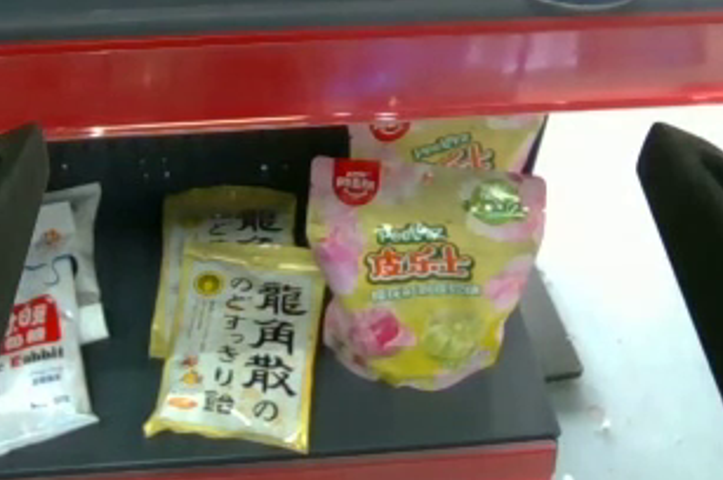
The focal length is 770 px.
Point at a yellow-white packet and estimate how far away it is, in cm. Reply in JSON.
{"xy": [239, 372], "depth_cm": 66.5}
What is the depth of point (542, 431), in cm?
67.5
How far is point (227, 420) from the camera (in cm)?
63.7
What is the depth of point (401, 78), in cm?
32.8
